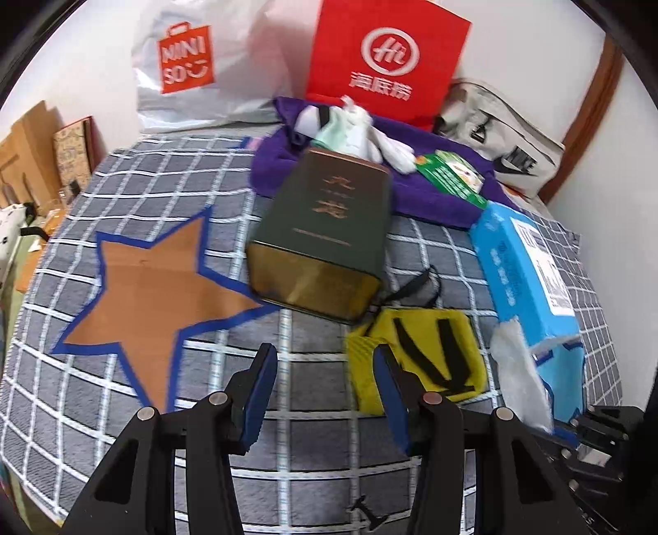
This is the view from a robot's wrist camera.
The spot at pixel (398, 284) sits 20.6 centimeters from the camera.
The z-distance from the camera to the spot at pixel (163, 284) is 16.4 centimeters.
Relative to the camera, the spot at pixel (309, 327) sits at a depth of 17.3 centimeters.
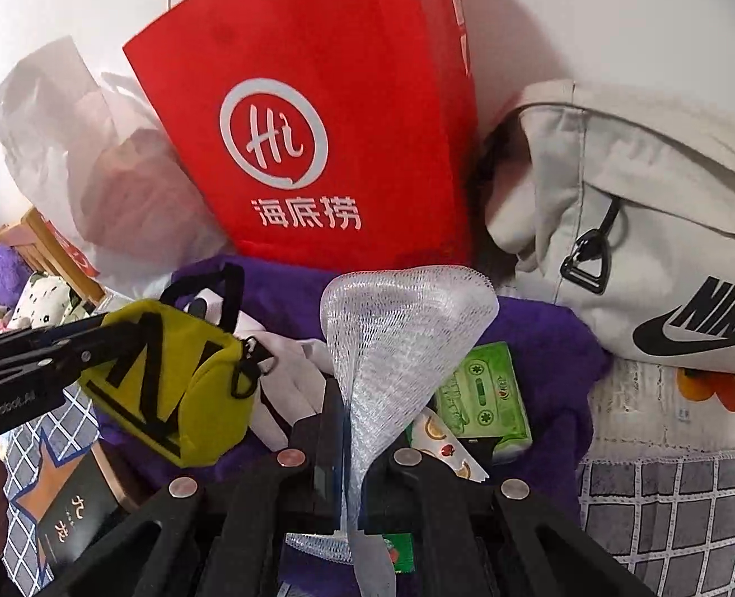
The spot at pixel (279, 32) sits 14.4 centimeters from the camera.
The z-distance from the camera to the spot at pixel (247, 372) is 15.4 centimeters.
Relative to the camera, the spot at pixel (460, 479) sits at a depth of 7.6 centimeters.
